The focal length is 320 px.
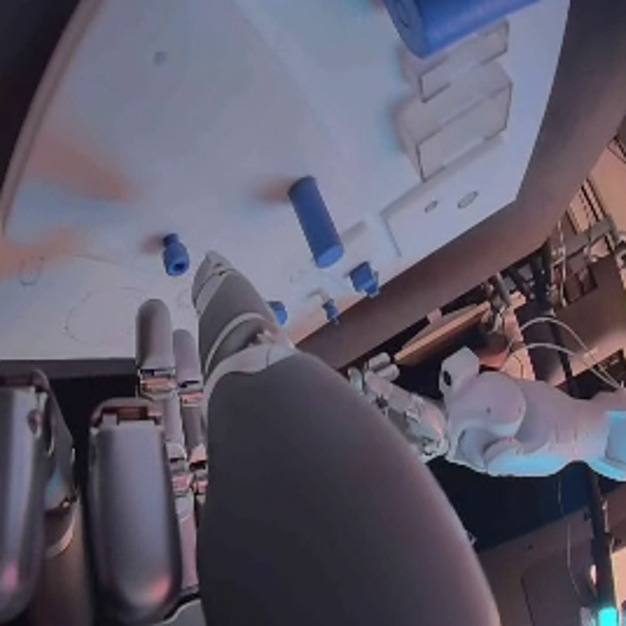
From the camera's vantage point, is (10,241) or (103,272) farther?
(103,272)

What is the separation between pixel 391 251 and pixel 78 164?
284 mm

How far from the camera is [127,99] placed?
9.6 cm

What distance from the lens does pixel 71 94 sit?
80 millimetres

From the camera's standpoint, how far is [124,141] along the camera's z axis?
0.107m

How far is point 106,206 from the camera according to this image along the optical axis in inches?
4.79

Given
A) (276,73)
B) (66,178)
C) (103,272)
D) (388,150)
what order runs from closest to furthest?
(66,178), (276,73), (103,272), (388,150)

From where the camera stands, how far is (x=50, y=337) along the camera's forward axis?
0.166 metres

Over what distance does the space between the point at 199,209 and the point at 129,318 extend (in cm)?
9.9

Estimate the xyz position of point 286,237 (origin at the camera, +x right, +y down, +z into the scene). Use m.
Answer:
(-0.018, -0.043, 0.224)

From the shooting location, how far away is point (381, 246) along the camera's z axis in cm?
30.8

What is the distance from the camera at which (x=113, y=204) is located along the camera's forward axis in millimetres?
123

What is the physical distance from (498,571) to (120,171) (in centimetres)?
413.8

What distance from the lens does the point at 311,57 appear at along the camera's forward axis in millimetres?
125

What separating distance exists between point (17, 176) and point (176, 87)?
0.068 meters

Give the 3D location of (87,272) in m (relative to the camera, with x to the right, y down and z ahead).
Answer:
(-0.121, -0.024, 0.145)

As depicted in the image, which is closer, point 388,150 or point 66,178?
point 66,178

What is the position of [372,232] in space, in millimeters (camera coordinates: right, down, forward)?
(51, -56, 273)

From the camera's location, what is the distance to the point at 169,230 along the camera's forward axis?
15.7 cm

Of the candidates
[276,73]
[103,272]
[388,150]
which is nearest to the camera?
[276,73]

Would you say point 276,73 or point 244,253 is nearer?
point 276,73

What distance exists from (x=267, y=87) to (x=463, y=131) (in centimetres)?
12.6
